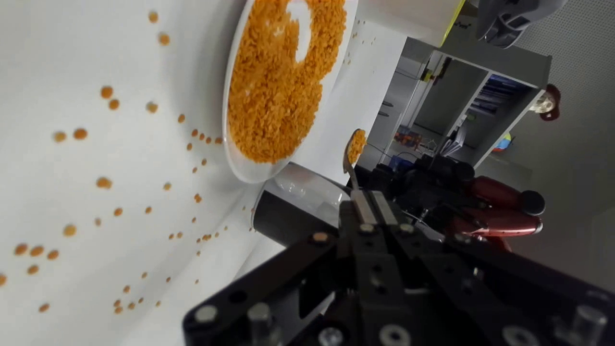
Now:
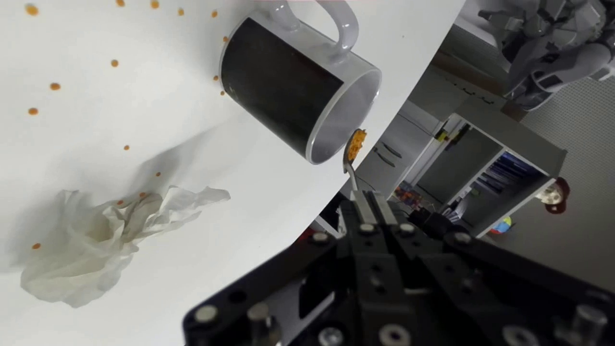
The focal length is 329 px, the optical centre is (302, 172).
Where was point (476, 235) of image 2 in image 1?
[480, 162]
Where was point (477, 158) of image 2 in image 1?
[465, 86]
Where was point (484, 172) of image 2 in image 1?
[475, 97]
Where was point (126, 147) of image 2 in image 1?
hidden
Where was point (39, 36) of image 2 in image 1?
[162, 309]
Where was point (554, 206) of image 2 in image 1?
[548, 114]
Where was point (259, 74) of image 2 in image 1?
[285, 232]
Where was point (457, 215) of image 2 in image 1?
[458, 144]
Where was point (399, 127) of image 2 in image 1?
hidden
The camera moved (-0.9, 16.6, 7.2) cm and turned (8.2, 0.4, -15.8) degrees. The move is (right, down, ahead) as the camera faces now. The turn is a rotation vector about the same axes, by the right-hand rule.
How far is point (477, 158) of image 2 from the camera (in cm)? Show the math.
Same point in image 1: (465, 86)
Lens distortion: small
With the camera's turn undone = (465, 86) rotated by (-8.2, -0.4, 15.8) degrees = (470, 180)
Disparity in y = 180 - 158 = 22 px
Pixels from centre = 180 - 172 = 8 px
Depth = (focal length × move down - pixels from centre × move ahead) / disparity = (329 × 16.6 - 8 × 7.2) / 22 = (5461.4 - 57.6) / 22 = 5403.8 / 22 = 245.6 cm
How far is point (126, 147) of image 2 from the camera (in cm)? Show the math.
Same point in image 1: hidden, so can't triangulate
Depth by eye ≈ 23.8 cm
